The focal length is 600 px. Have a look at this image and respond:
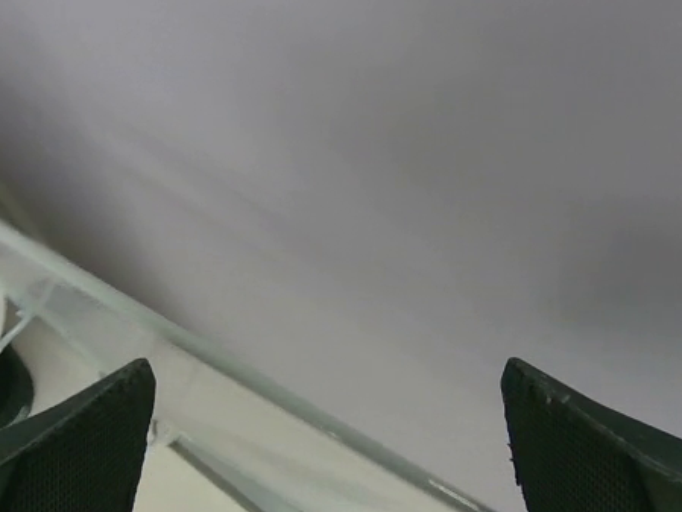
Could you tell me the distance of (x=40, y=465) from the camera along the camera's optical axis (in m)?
0.09

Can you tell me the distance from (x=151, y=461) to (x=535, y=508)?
0.52 metres

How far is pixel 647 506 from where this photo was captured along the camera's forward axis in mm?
77

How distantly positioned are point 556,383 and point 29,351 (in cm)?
43.3

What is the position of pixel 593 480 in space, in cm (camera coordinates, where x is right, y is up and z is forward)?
(4.0, -3.6, 9.4)

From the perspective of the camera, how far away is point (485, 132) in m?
0.16

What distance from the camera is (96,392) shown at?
0.377 feet

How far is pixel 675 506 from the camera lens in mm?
71

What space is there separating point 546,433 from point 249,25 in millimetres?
138

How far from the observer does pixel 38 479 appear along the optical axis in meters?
0.09

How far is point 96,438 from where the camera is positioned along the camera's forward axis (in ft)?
0.36

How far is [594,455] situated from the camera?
93 millimetres

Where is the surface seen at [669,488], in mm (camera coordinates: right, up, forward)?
(41, -29, 72)

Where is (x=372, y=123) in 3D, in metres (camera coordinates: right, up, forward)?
(0.009, 0.039, 0.177)

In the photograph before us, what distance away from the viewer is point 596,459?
92mm

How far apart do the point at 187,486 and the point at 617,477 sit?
53.8 cm
